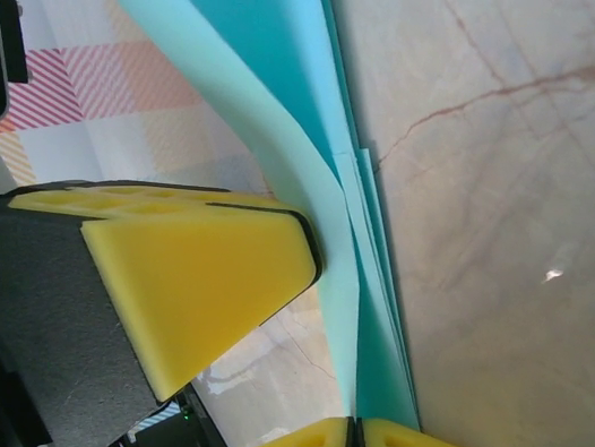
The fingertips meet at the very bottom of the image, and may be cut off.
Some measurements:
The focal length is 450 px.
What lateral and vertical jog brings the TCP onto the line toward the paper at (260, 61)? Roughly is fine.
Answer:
Left 2 centimetres / up 7 centimetres
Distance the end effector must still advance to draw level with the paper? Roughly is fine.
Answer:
About 2 centimetres
